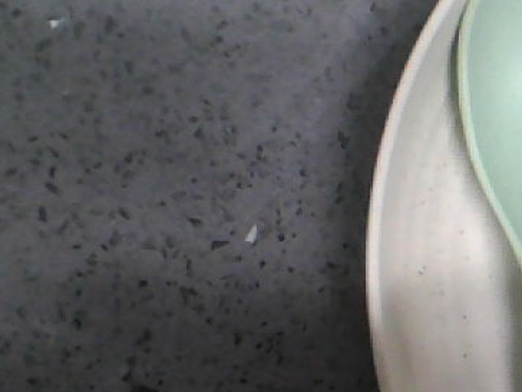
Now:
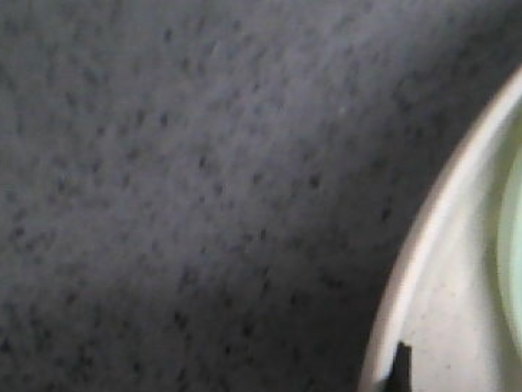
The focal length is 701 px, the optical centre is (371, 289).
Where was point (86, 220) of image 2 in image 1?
[278, 33]
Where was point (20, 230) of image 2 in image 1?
[224, 32]
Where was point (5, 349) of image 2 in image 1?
[202, 132]
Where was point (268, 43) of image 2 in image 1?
out of view
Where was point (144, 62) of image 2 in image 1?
out of view
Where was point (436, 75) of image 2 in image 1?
out of view
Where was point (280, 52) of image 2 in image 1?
out of view
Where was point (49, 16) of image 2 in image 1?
out of view
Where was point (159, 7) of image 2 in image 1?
out of view
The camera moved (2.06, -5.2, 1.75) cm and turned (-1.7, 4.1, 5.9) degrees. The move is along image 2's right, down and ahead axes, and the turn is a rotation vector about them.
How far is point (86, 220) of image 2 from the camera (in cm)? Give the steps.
In image 1: (278, 33)
Lens distortion: small
With the camera's turn undone = (278, 33) rotated by (1.7, -4.1, -5.9) degrees = (197, 19)
Shift in y = 19 - 220 = -201 px
Pixels from centre = 19 - 289 = -270 px
Depth = (focal length · move down - pixels from centre · move ahead) / shift = (701 · (-5.2) - (-270) · 1.75) / (-201) = (-3645.2 - (-472.5)) / (-201) = -3172.7 / (-201) = 15.8 cm
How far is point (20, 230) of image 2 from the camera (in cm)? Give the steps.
In image 1: (224, 32)
Lens distortion: small
With the camera's turn undone = (224, 32) rotated by (1.7, -4.1, -5.9) degrees = (141, 23)
Shift in y = 23 - 230 = -207 px
Pixels from centre = 23 - 289 = -266 px
Depth = (focal length · move down - pixels from centre · move ahead) / shift = (701 · (-5.2) - (-266) · 1.75) / (-207) = (-3645.2 - (-465.5)) / (-207) = -3179.7 / (-207) = 15.4 cm
